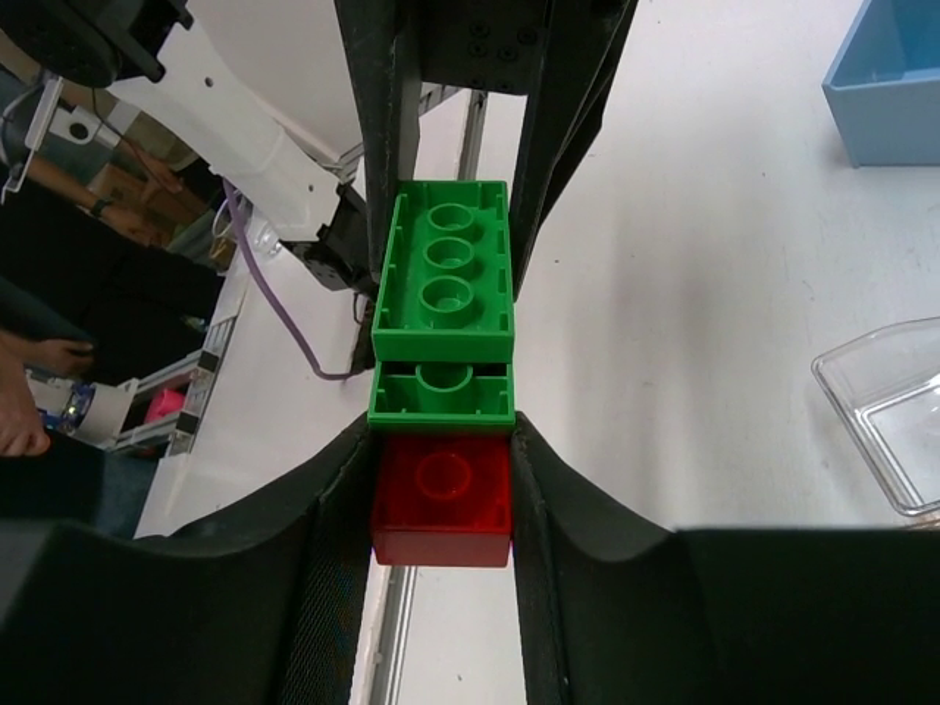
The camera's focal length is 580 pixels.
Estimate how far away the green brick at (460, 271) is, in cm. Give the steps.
Real span ≈ 3.1 cm
Edges: (384, 271), (510, 271)
Apparent span = 510 - 384 = 126 px
Distance = focal length · real span / apparent span = 580 · 3.1 / 126 = 14.3 cm
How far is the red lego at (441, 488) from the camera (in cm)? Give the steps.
Real span ≈ 2.9 cm
Edges: (440, 566), (442, 437)
Apparent span = √((442 - 440)² + (566 - 437)²) = 129 px
Distance = focal length · real span / apparent span = 580 · 2.9 / 129 = 13.0 cm
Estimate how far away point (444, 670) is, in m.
0.417
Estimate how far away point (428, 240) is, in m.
0.156
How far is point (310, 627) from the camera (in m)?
0.081
